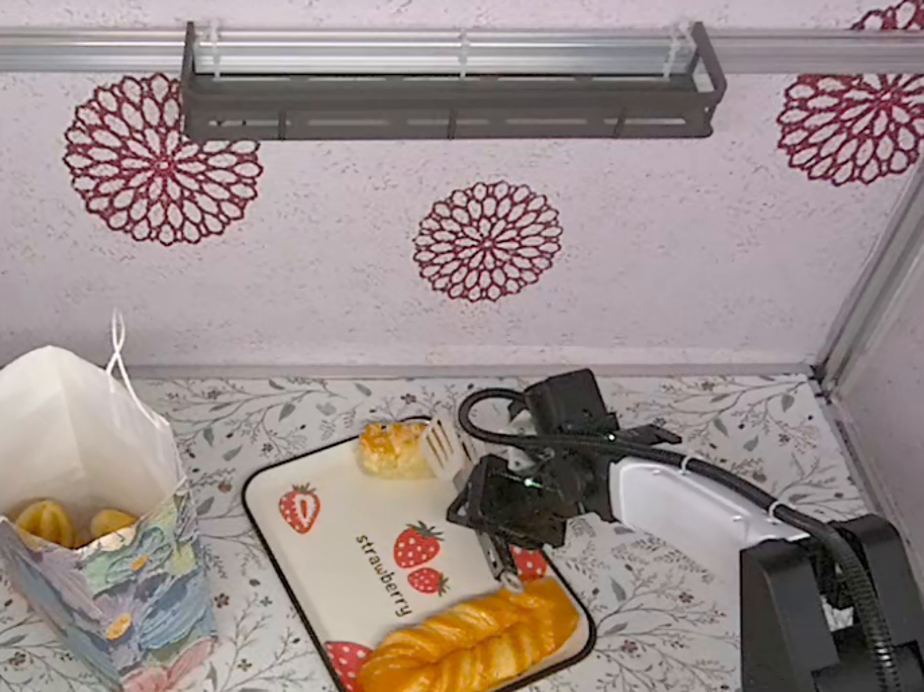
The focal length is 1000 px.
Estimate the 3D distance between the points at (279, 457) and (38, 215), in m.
0.379
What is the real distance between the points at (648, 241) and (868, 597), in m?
0.641
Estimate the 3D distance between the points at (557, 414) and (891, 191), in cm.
54.5
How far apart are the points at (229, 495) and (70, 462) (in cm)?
19.6
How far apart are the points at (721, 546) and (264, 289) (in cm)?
69.3
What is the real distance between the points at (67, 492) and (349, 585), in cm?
30.3
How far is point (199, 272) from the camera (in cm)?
117.3
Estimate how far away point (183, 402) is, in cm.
121.8
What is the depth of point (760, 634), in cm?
59.0
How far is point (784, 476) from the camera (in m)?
1.143
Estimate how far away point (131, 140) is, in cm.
103.8
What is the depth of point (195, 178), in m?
1.077
